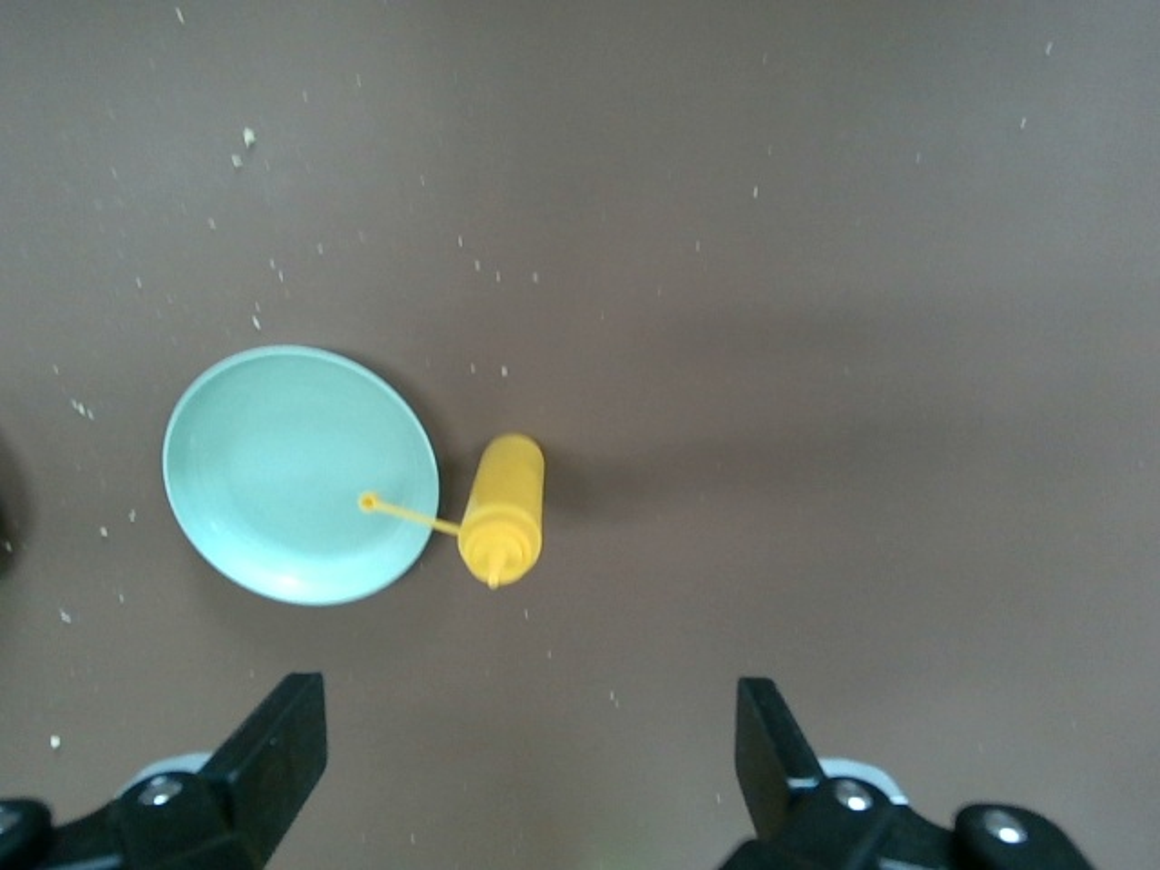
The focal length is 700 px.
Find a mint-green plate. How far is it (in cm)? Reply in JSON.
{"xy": [283, 430], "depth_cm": 51.9}
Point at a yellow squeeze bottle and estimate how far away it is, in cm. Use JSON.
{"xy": [501, 530], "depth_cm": 39.4}
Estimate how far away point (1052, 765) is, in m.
0.64
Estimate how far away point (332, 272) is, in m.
0.49
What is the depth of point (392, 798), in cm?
62.9
